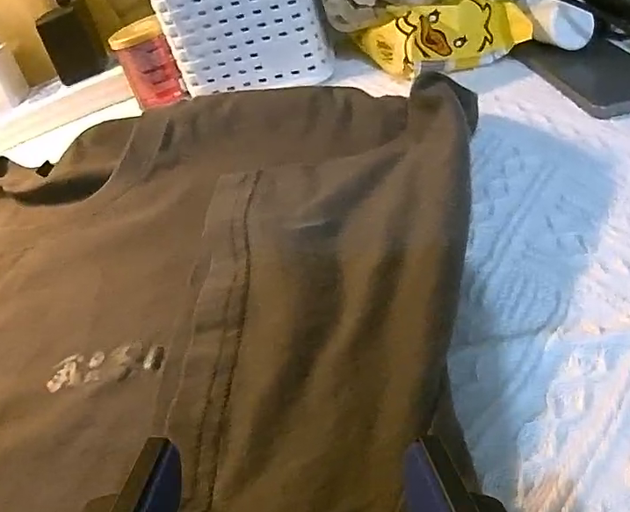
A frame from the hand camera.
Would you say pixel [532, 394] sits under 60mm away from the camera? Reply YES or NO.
NO
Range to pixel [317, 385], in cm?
Depth: 16.4cm.
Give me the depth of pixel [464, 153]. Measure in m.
It's 0.197m away.
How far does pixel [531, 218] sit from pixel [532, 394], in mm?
81mm or so.
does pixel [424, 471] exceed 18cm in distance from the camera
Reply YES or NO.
NO
